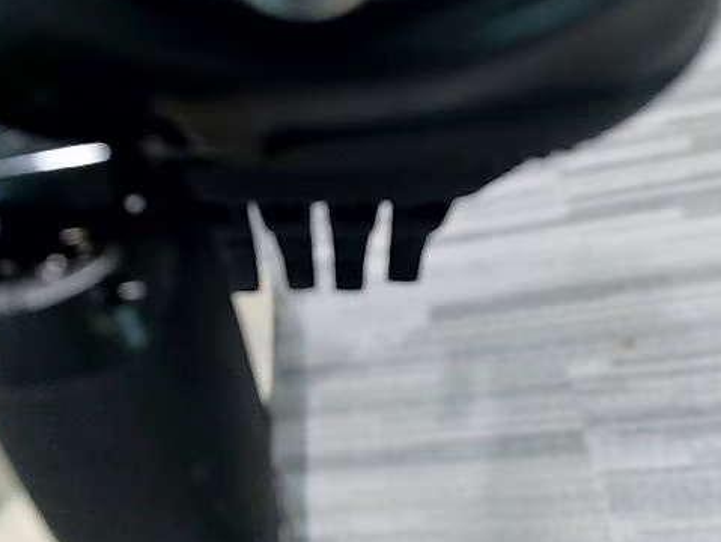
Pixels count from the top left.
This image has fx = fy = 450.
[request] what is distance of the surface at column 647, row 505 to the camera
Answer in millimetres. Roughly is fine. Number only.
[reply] 502
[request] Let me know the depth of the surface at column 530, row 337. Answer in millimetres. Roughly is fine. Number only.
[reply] 621
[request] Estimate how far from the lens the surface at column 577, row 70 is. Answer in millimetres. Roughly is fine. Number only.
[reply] 52
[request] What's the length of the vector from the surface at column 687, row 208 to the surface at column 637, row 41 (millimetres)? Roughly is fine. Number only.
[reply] 753
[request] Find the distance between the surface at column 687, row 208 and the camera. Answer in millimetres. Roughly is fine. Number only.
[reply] 665
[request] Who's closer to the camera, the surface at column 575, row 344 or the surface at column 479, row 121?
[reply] surface at column 479, row 121
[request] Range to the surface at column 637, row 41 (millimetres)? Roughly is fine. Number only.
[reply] 51
